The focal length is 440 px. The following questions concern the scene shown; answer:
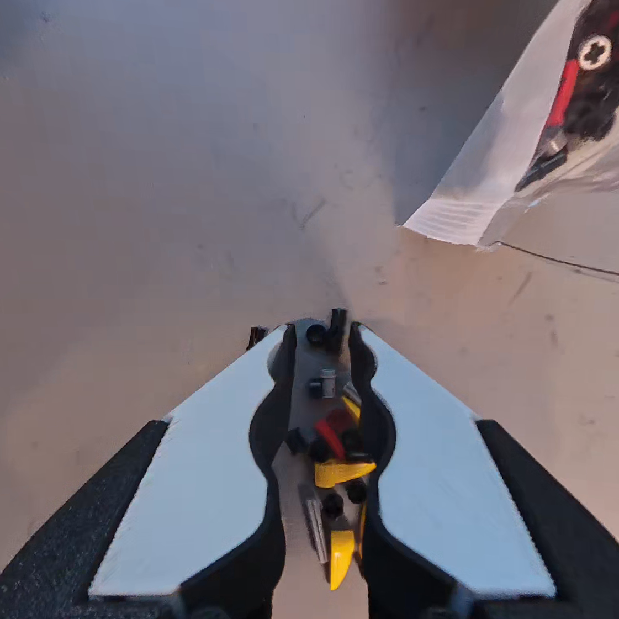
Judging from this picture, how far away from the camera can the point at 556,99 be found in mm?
113

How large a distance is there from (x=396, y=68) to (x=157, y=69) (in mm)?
84

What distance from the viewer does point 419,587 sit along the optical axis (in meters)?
0.062

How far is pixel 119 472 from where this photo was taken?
0.261ft

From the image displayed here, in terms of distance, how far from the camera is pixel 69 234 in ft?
0.562

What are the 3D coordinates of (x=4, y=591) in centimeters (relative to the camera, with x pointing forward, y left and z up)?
(5.9, 4.3, -4.0)

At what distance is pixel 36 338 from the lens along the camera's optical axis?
6.64 inches

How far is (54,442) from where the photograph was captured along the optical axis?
16.4 centimetres

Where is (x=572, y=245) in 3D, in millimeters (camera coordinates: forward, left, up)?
(155, -91, 20)

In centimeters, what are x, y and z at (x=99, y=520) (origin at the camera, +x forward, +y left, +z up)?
(7.0, 3.4, -3.5)

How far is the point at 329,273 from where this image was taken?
16.2 cm

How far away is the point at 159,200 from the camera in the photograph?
0.170m

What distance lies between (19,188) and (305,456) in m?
0.142

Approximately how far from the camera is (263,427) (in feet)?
0.310
